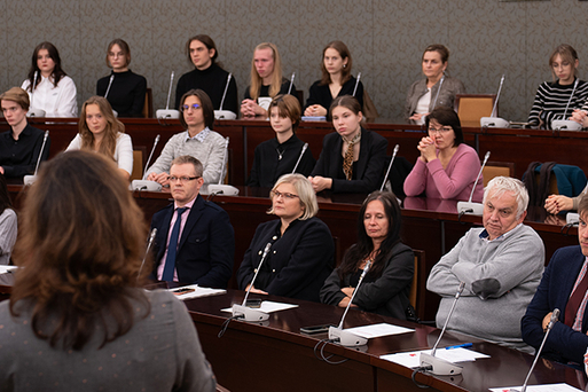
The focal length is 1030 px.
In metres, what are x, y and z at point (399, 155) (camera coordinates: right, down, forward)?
(0.70, -0.27, 6.81)

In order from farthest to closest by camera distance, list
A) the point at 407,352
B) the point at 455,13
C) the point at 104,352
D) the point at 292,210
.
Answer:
the point at 455,13 → the point at 292,210 → the point at 407,352 → the point at 104,352

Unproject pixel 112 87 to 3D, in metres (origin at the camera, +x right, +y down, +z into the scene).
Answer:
(-1.44, -0.86, 8.18)

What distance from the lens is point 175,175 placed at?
4921 millimetres

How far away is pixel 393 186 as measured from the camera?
20.4ft

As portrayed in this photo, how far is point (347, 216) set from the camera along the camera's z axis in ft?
19.1

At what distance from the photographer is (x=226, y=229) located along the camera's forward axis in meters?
4.97

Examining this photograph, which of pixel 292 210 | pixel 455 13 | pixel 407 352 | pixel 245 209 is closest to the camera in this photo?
pixel 407 352

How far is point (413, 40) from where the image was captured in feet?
28.2

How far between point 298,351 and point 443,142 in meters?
2.35

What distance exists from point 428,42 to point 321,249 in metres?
4.38

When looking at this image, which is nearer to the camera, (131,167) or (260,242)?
(260,242)

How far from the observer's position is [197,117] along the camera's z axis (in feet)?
21.4

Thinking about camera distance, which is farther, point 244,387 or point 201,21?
point 201,21

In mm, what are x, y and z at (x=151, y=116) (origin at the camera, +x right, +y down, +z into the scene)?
(-1168, -656, 8492)

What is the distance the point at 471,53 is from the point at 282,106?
8.69ft

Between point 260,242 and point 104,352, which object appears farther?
point 260,242

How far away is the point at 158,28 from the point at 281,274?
5235mm

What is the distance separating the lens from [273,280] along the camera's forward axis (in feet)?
15.0

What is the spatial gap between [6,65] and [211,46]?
2534 mm

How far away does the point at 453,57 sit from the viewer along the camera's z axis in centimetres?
850

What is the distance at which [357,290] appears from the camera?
3987 mm

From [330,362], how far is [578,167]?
2.73 m
